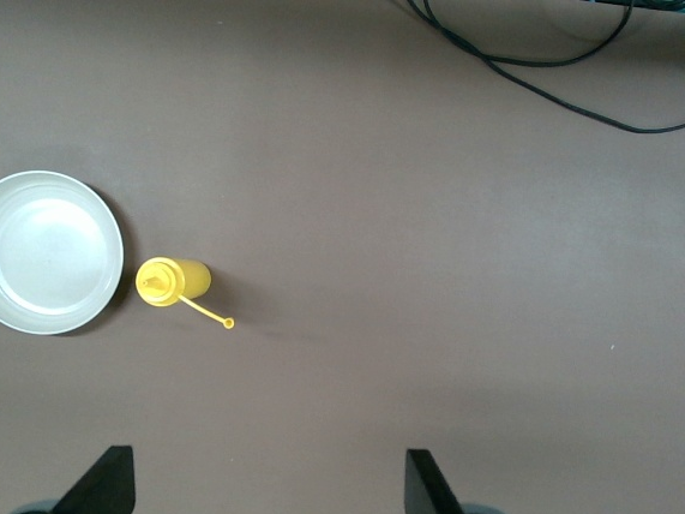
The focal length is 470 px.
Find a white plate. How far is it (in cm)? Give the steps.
Position in the image: (41, 240)
Opposite edges: (41, 171), (41, 333)
Apparent span = 333 - 171 = 162 px
True span ≈ 19.8 cm
Distance = focal length × true span / apparent span = 470 × 19.8 / 162 = 57.4 cm
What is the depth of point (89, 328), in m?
0.591
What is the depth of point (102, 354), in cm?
59.3
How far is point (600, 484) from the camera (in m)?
0.605
